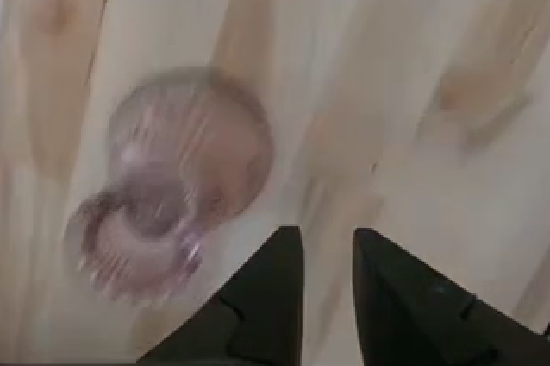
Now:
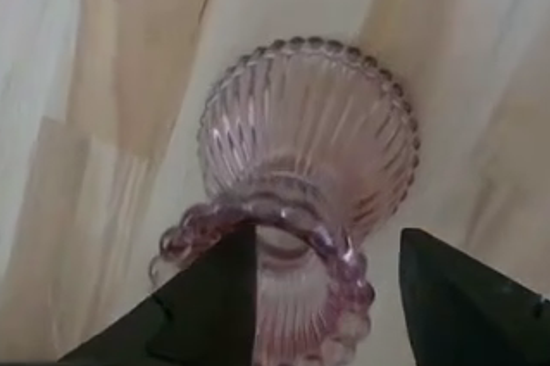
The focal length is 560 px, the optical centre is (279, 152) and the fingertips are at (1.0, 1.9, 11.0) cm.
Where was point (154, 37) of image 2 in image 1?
[56, 86]
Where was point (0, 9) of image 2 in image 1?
out of view
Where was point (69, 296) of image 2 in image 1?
[8, 292]
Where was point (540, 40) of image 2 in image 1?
[336, 66]
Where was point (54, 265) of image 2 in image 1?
out of view
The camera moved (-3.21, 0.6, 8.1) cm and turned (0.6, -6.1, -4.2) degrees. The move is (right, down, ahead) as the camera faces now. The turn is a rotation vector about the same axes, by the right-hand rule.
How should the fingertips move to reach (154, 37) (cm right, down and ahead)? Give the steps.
Match in image 1: (56, 86)
Lens distortion: small
Corrected for the turn = (56, 86) rotated by (-0.6, 6.1, 4.2) degrees = (128, 81)
Parallax in y = 81 - 37 = 44 px
Pixels from centre = 81 - 152 = -71 px
Depth = (focal length * move down - pixels from centre * move ahead) / parallax = (560 * 0.6 - (-71) * 8.1) / 44 = (336 - (-575.1)) / 44 = 911.1 / 44 = 20.7 cm
Right of the camera = (x - centre x) * depth / focal length = (154 - 279) * 20.7 / 560 = -4.6 cm
Down from the camera = (y - centre y) * depth / focal length = (37 - 152) * 20.7 / 560 = -4.3 cm
From the fingertips = (right, down, depth) - fingertips = (-4.6, -4.3, 20.7) - (1.0, 1.9, 11.0) = (-5.6, -6.2, 9.7) cm
Between the fingers? no
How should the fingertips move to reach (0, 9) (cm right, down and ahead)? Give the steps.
Match in image 1: out of view, so can't triangulate
Depth by eye: about 20.6 cm
Right of the camera = (x - centre x) * depth / focal length = (0 - 279) * 20.6 / 560 = -10.3 cm
Down from the camera = (y - centre y) * depth / focal length = (9 - 152) * 20.6 / 560 = -5.3 cm
From the fingertips = (right, down, depth) - fingertips = (-10.3, -5.3, 20.6) - (1.0, 1.9, 11.0) = (-11.3, -7.2, 9.6) cm
Between the fingers? no
